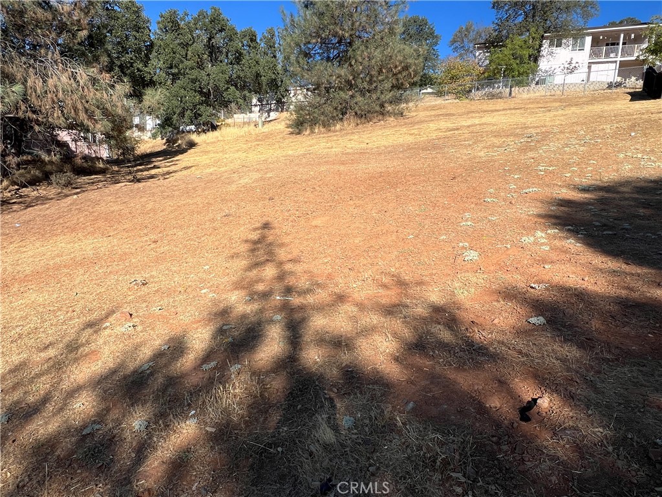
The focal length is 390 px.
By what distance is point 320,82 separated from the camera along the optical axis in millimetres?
20594

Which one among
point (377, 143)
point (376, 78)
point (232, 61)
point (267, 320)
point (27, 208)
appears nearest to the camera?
point (267, 320)

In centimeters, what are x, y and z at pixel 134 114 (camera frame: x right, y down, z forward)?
(-619, -422, 1221)

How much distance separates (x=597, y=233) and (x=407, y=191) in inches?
131

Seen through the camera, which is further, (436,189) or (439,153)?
(439,153)

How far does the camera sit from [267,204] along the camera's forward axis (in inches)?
290

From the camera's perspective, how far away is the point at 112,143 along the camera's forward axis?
41.1 ft

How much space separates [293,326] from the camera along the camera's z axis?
302 centimetres

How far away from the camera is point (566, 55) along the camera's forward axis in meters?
39.3

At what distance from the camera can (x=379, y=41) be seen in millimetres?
20234

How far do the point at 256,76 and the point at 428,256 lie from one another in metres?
34.0

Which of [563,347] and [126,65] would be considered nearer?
[563,347]

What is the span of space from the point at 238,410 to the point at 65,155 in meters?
14.5

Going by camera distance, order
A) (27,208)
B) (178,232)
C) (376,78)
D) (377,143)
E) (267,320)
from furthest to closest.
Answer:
(376,78) → (377,143) → (27,208) → (178,232) → (267,320)

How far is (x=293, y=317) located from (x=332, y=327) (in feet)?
1.30

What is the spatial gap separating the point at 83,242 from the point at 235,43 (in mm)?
32319

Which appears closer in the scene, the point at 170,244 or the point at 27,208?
the point at 170,244

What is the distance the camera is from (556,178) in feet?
22.6

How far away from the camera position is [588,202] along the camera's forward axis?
17.9ft

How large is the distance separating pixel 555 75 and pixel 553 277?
111 feet

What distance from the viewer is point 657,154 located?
25.0 ft

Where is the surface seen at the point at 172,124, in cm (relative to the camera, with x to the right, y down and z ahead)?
(-1139, -892, 2795)

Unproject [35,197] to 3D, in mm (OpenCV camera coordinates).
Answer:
(-8022, -1379, 10547)
